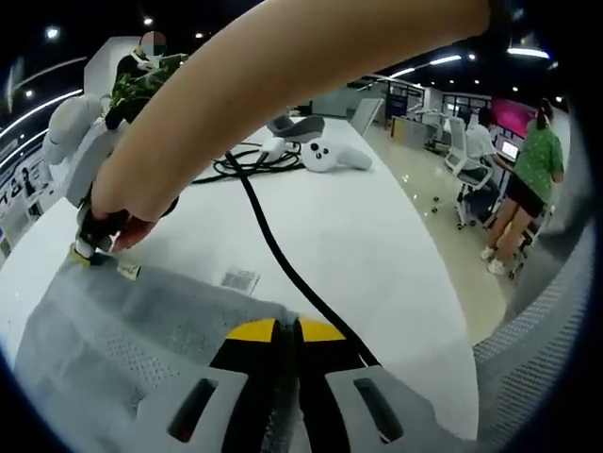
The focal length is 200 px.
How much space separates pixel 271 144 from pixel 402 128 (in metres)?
5.595

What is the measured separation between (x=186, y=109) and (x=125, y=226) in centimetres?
12.8

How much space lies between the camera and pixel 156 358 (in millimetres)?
90

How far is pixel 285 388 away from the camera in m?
0.086

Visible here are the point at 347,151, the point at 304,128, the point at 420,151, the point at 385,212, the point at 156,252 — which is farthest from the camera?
the point at 420,151

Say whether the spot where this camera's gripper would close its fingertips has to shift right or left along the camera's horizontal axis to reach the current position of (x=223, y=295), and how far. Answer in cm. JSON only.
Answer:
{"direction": "left", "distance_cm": 5.2}

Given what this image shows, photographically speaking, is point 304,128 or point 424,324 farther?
point 304,128

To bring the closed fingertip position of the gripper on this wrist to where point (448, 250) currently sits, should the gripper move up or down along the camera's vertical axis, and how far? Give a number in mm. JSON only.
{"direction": "down", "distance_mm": 131}

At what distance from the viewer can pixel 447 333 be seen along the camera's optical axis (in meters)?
0.105

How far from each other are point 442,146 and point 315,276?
6.111 meters

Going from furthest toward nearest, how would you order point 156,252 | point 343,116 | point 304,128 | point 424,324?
point 343,116
point 304,128
point 156,252
point 424,324

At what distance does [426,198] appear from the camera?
210.7cm

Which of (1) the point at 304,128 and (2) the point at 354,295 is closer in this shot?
(2) the point at 354,295

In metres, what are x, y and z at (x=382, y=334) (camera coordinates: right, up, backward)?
(0.060, -0.072, -0.115)

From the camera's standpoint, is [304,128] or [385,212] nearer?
[385,212]

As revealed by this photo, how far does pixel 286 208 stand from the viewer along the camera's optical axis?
0.247 metres

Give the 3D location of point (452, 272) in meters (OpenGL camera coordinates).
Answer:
(1.215, -0.329, -1.166)

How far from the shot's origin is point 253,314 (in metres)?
0.128

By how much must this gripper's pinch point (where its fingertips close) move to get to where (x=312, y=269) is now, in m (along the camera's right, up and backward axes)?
(0.017, 0.017, -0.042)

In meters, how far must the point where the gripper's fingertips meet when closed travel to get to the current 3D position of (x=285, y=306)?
0.014

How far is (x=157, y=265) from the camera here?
16.1cm

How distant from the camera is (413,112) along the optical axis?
181.70 inches

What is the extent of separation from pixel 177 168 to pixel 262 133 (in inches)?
26.90

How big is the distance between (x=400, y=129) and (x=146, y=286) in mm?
5898

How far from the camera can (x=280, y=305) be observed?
136 mm

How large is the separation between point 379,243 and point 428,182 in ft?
10.350

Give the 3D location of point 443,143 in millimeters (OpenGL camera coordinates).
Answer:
(4212, 2439, -4147)
